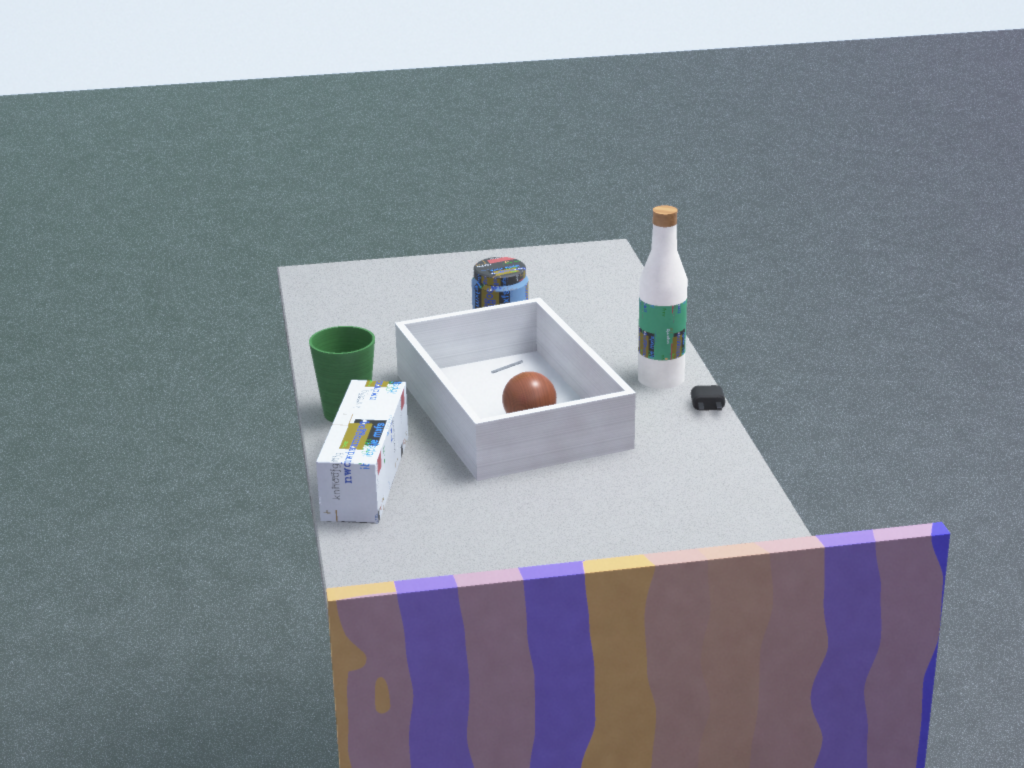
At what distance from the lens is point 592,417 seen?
208.8cm

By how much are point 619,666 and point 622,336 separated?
886 mm

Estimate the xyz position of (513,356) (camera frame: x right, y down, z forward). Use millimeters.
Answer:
(2, -36, 2355)

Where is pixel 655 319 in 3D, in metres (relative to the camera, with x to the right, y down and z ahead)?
(0.179, -0.081, 2.229)

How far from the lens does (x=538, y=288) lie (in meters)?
2.562

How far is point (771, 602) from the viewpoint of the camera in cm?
158.3

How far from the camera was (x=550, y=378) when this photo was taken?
7.528 feet

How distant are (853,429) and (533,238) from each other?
1390 millimetres

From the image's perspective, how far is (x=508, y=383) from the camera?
7.086ft

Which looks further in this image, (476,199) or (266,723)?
(476,199)

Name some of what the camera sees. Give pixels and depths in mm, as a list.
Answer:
- ball (528, 392): 2139 mm
- bottle (662, 307): 2219 mm

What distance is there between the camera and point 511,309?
2.328m

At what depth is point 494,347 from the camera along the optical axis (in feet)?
7.684

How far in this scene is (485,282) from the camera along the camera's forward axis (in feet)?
7.751

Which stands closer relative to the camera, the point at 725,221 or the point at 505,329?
the point at 505,329

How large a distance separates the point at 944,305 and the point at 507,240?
1.249 m

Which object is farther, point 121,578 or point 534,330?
point 121,578

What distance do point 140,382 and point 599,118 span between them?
232.2cm
